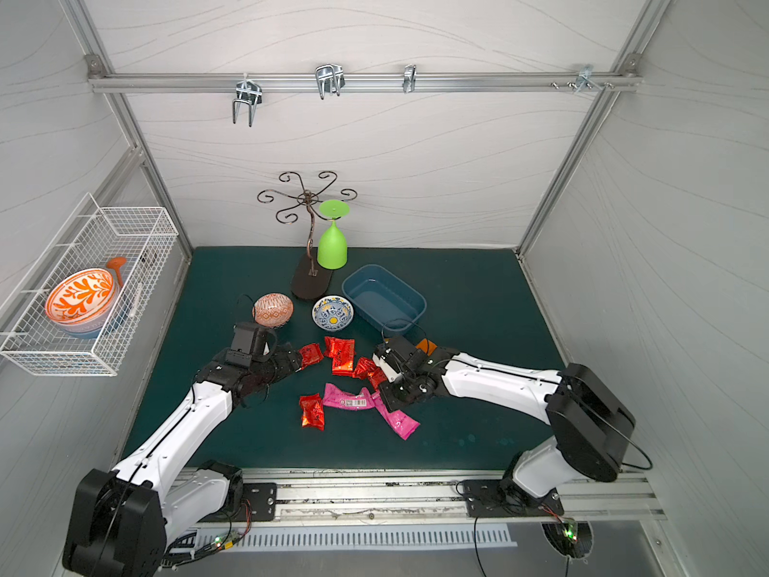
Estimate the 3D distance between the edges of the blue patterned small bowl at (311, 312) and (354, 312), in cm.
12.8
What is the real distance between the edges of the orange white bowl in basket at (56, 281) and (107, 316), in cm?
13.1
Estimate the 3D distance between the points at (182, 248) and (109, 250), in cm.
42.8
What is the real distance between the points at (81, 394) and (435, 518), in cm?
79.4
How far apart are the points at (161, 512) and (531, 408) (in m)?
0.495
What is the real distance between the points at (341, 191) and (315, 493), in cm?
71.9
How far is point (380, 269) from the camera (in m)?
1.106
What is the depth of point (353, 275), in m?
1.087
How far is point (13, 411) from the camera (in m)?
0.595
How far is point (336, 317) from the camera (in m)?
1.054
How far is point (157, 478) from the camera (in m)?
0.425
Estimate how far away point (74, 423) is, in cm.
72.1
